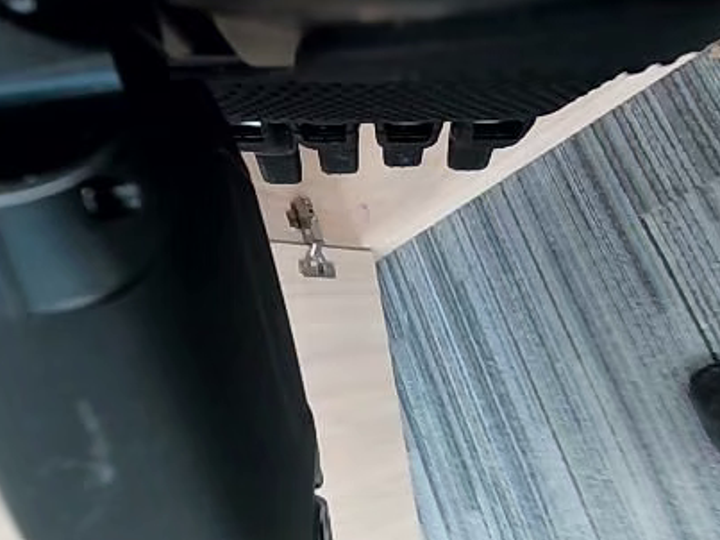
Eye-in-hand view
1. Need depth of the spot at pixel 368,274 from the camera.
Approximately 72.8cm
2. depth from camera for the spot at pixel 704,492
Approximately 53.3cm
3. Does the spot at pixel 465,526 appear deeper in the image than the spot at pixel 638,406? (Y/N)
Y
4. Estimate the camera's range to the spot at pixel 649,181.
Approximately 57.5cm
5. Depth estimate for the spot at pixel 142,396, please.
Approximately 5.3cm
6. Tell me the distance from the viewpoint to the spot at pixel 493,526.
Approximately 68.6cm
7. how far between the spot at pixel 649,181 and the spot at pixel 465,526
Approximately 49.1cm
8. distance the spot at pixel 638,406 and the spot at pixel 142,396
Approximately 62.9cm
